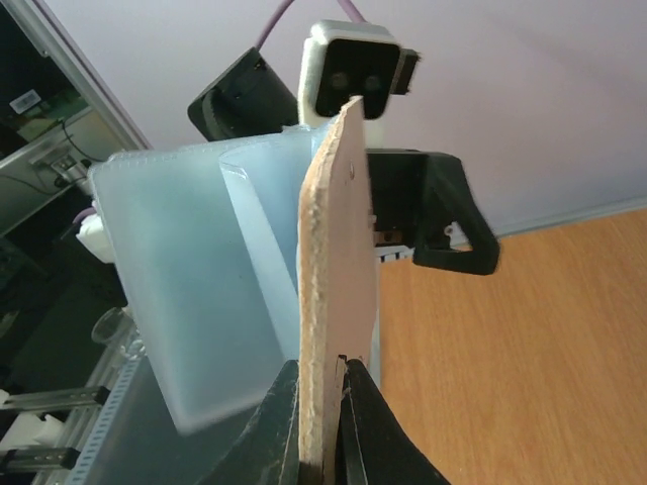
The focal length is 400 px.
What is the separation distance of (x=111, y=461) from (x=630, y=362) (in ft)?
2.561

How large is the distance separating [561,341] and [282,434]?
0.574 meters

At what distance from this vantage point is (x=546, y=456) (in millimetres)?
439

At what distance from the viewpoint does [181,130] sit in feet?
2.255

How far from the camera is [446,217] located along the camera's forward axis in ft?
0.741

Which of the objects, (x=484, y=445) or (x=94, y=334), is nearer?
(x=484, y=445)

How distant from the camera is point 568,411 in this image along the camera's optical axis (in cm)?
46.2

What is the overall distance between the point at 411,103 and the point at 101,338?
0.719m

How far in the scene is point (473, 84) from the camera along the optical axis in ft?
1.919

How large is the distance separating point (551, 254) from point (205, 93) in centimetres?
58.2

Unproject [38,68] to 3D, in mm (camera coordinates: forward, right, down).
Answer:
(679, -487, -296)

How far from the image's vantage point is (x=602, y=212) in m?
0.678

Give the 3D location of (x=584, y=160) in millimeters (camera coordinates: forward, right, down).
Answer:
(647, 435, -131)

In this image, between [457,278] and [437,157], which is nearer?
[437,157]

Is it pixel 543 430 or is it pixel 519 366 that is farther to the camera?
pixel 519 366

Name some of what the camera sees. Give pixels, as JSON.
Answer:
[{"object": "card holder", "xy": [202, 273]}]

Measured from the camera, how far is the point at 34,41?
0.623 meters

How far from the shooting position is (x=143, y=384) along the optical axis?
76.1 centimetres
